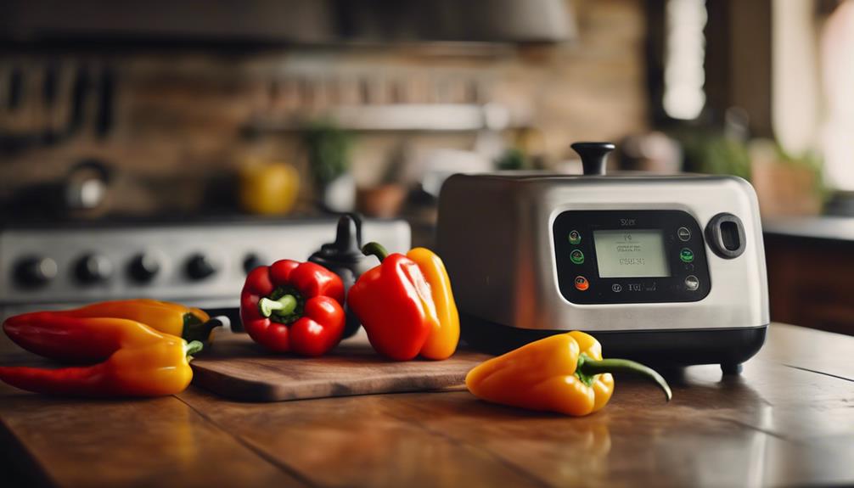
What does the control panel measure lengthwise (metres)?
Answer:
About 0.13 meters.
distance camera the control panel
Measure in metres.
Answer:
About 1.33 meters.
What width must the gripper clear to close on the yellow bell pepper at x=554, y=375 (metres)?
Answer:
About 0.06 meters.
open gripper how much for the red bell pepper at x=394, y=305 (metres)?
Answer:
About 0.07 meters.
